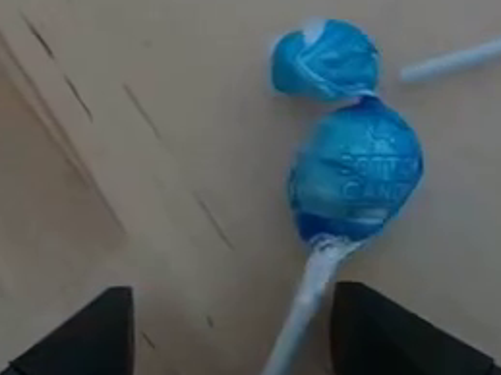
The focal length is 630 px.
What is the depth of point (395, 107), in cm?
11.2
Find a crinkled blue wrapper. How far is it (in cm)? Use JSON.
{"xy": [354, 176], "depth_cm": 9.9}
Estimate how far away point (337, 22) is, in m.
0.11
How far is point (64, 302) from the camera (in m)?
0.12
